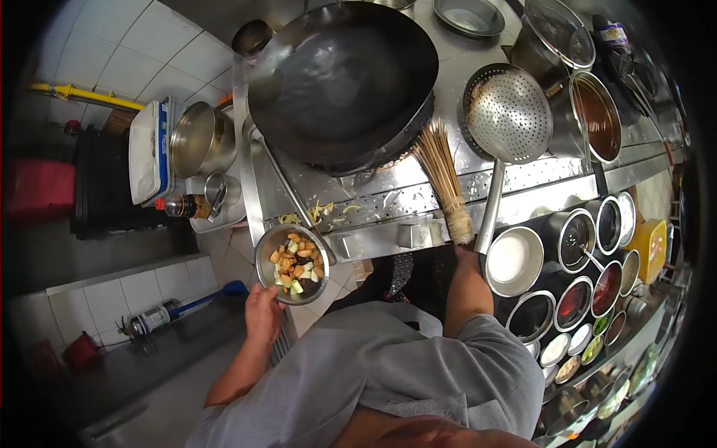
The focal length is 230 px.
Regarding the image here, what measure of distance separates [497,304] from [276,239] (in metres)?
0.599

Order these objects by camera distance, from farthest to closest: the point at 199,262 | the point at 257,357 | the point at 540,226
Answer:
the point at 199,262, the point at 540,226, the point at 257,357

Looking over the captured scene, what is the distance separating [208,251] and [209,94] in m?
1.247

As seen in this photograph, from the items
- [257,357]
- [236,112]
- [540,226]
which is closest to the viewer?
[257,357]

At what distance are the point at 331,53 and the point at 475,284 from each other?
26.83 inches

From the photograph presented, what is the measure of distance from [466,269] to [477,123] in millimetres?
355

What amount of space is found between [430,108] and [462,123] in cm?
9.4

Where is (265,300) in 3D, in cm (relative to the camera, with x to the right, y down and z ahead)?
(-15.2, 16.0, 37.9)

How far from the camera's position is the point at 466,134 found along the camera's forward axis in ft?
1.723

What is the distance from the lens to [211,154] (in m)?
0.629

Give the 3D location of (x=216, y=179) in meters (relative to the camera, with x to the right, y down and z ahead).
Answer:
(-0.479, -0.120, 0.729)

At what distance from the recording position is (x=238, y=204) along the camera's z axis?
749mm

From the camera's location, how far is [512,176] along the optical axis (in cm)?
50.2

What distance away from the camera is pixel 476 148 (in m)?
0.523

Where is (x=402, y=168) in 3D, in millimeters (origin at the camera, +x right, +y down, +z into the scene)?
(140, -116, 582)

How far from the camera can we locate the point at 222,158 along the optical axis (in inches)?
26.82

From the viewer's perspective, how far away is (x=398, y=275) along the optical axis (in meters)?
1.263

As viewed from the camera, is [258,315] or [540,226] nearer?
[258,315]

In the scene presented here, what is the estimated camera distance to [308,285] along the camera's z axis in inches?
16.52

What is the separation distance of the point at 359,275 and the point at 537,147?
1150 millimetres

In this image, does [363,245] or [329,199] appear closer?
[363,245]

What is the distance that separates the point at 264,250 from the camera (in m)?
0.443
